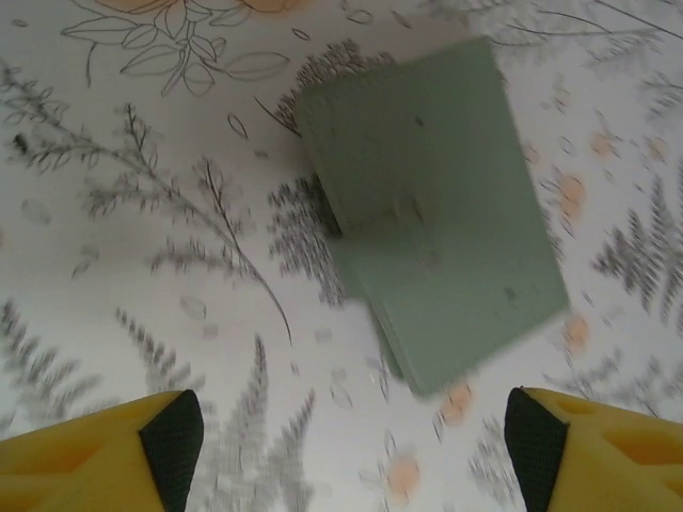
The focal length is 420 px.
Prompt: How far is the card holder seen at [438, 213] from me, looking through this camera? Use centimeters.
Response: About 13.6 centimeters.

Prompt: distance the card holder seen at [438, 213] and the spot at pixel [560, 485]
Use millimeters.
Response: About 85 millimeters.

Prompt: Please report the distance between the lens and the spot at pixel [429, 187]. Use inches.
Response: About 5.3 inches.

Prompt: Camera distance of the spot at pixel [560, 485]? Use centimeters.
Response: About 7.1 centimeters.

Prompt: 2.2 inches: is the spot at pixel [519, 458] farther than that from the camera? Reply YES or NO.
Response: YES.

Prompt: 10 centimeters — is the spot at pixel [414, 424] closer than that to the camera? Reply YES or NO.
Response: NO.

